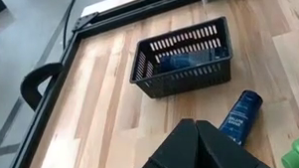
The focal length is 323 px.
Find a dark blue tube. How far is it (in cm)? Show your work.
Location: (242, 113)
Edges: (231, 109), (253, 121)
Size in the image = √((253 − 231)² + (121 − 109)²) = 25 px
True size ≈ 3.1 cm
Depth = focal length × true size / size in the image = 323 × 3.1 / 25 = 40.1 cm
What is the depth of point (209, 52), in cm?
52.9
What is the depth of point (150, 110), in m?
0.500
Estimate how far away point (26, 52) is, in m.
3.162
